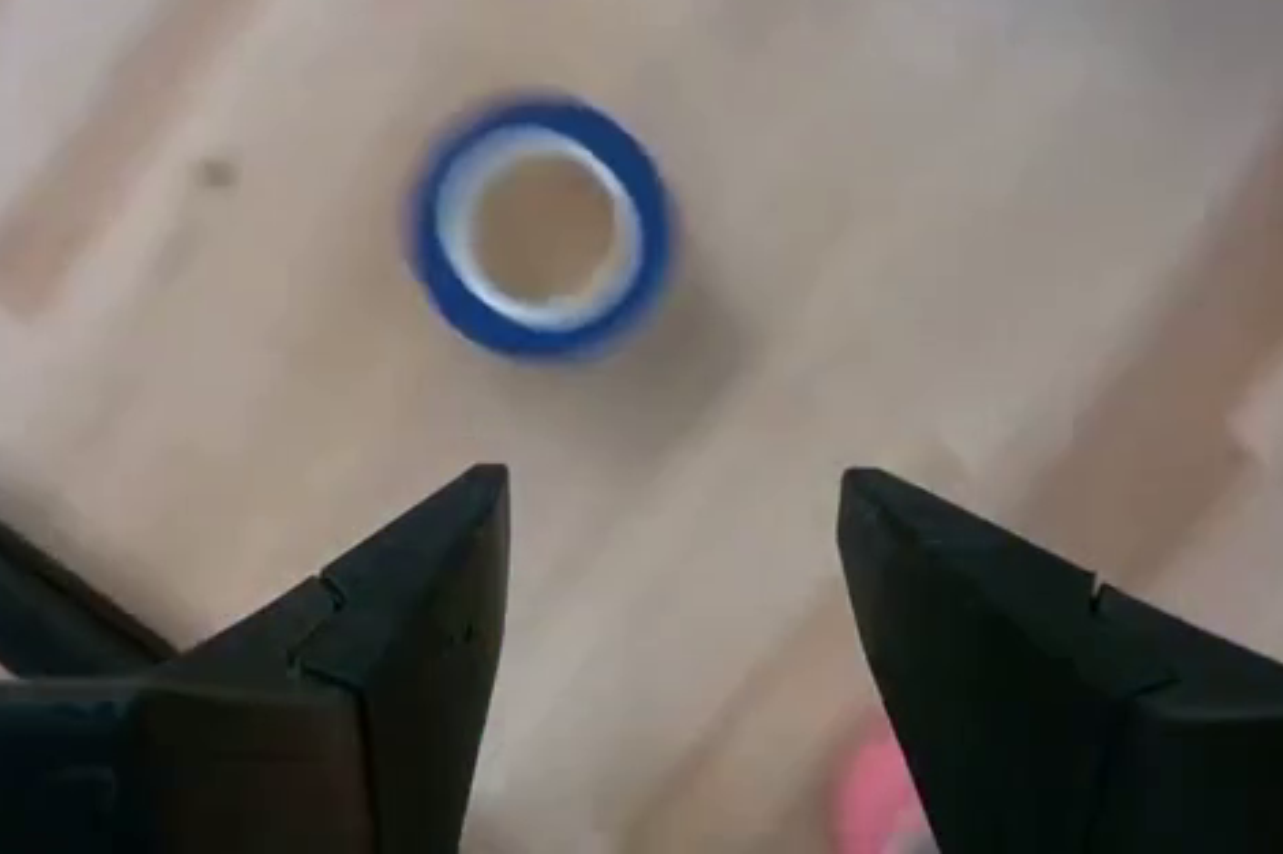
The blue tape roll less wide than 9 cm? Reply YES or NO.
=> YES
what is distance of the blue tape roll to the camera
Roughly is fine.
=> ~20 cm
